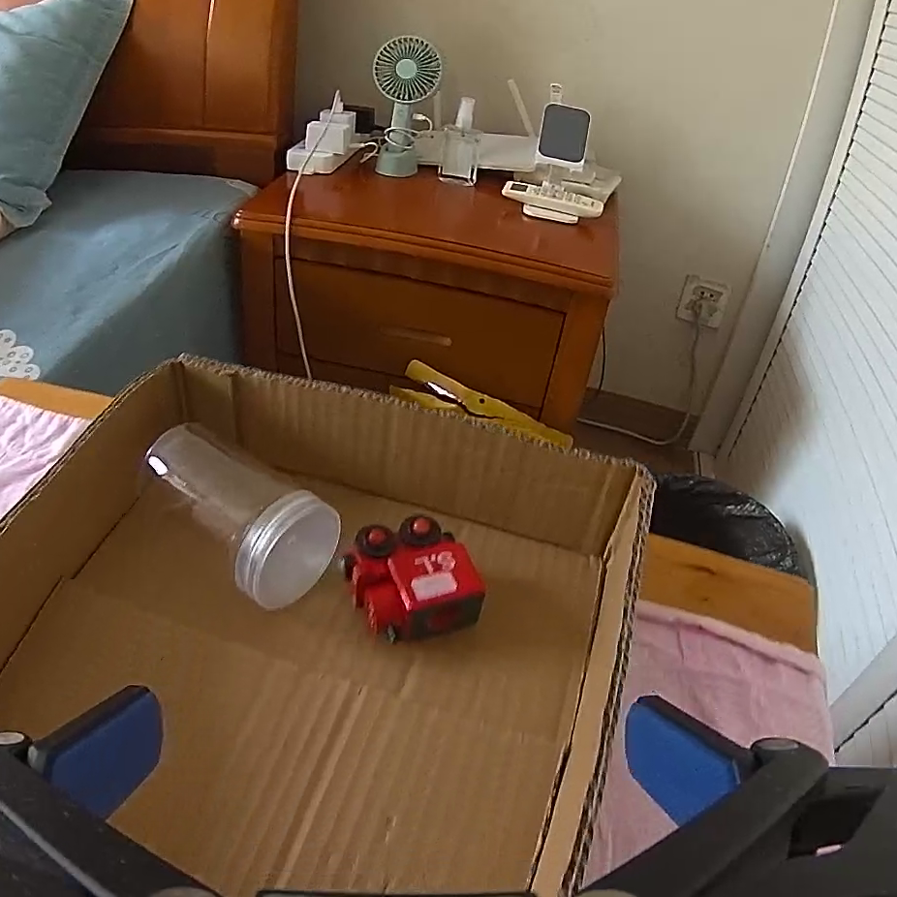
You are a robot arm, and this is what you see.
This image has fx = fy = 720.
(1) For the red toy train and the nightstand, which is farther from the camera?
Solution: nightstand
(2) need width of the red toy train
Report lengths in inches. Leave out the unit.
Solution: 2.2
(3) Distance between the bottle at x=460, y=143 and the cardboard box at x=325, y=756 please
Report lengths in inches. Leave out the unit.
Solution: 36.2
